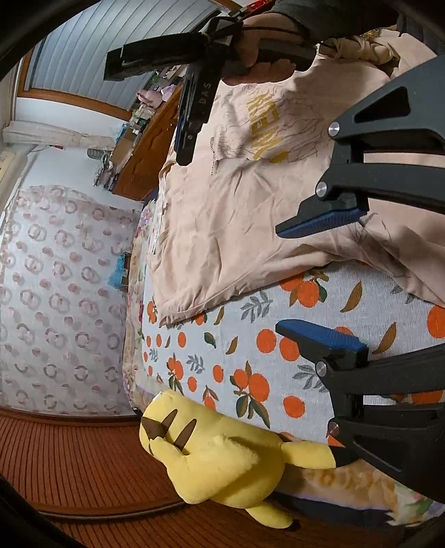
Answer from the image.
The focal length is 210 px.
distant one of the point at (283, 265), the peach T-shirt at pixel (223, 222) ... the peach T-shirt at pixel (223, 222)
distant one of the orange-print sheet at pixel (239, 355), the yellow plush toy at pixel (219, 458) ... the yellow plush toy
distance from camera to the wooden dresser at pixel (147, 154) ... 60 inches
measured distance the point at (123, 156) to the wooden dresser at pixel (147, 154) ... 10 inches
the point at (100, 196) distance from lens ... 73 inches
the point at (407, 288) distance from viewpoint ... 4 inches
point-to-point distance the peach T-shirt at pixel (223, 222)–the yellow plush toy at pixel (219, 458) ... 15 inches
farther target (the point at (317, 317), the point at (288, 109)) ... the point at (288, 109)
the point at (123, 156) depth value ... 60 inches
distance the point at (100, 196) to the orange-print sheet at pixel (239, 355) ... 94 inches
